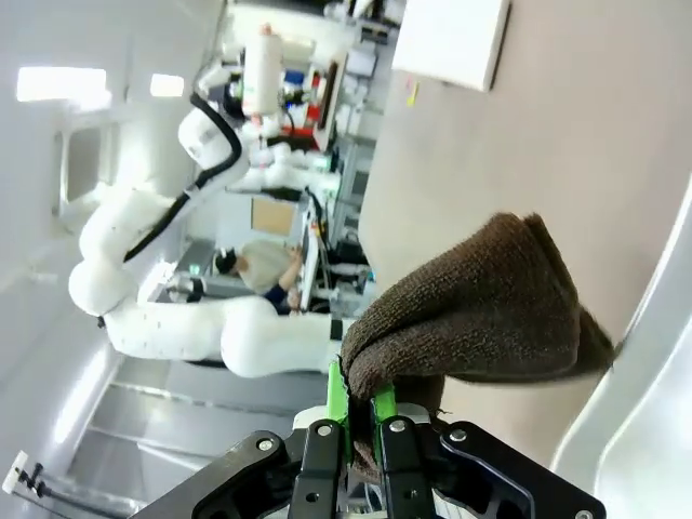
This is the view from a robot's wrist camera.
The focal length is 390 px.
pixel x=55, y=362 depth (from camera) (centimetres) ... 229.7
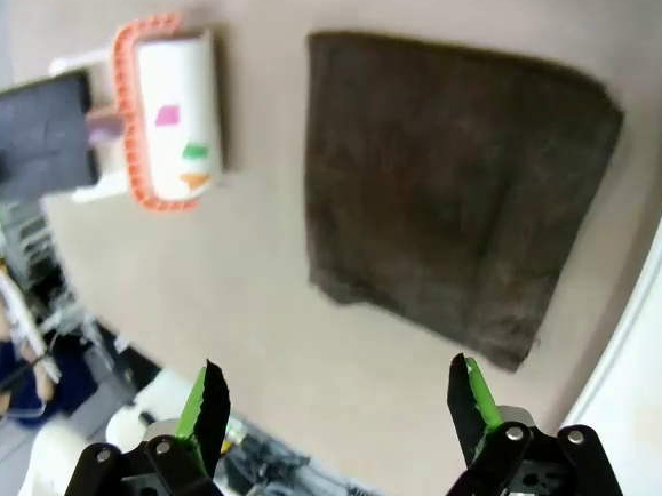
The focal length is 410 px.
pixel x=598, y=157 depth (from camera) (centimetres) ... 16.4
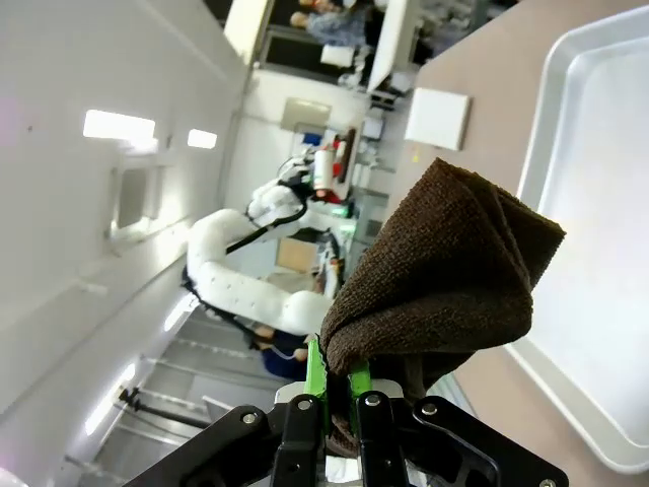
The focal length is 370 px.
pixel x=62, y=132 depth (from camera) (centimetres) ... 177.2
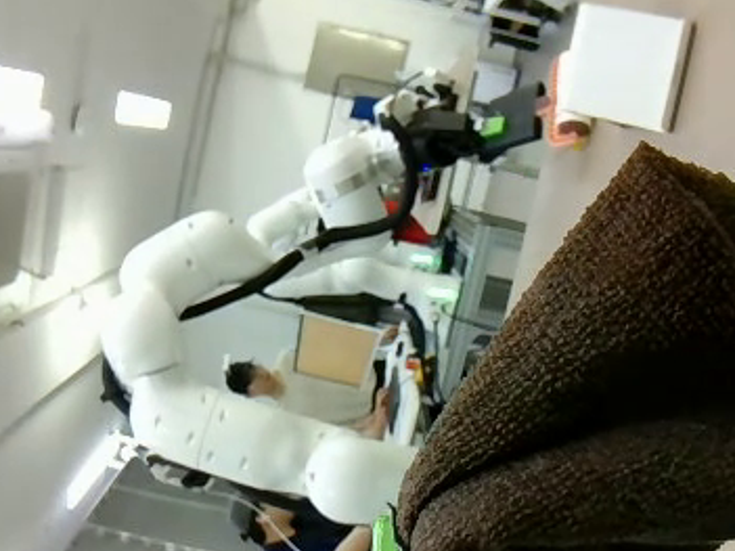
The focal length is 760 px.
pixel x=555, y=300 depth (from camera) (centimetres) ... 11.2
